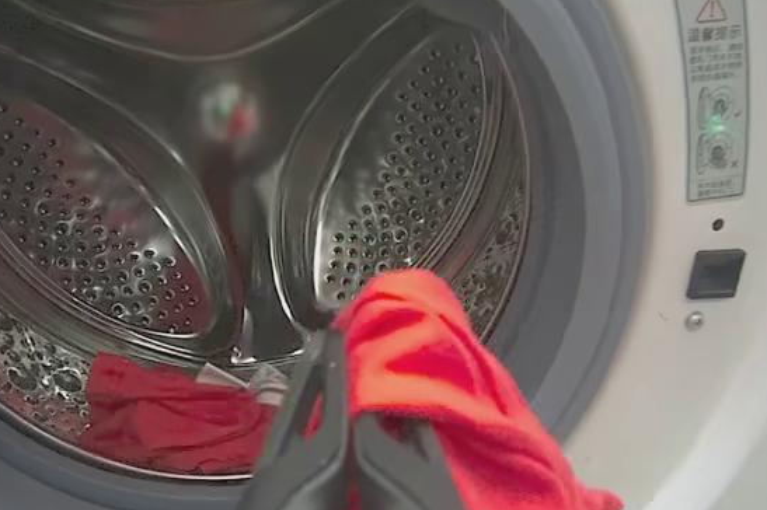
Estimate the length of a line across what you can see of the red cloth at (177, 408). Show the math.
True span ≈ 5.2 cm
Opposite edges: (163, 469), (186, 372)
Apparent span = √((186 − 163)² + (469 − 372)²) = 100 px
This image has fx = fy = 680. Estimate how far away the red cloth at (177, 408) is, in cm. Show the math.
Distance = focal length × true span / apparent span = 680 × 5.2 / 100 = 35.4 cm
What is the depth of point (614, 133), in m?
0.234
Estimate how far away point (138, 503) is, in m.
0.330
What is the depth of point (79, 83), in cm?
52.6
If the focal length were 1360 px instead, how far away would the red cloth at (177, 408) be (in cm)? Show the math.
Distance = focal length × true span / apparent span = 1360 × 5.2 / 100 = 70.7 cm
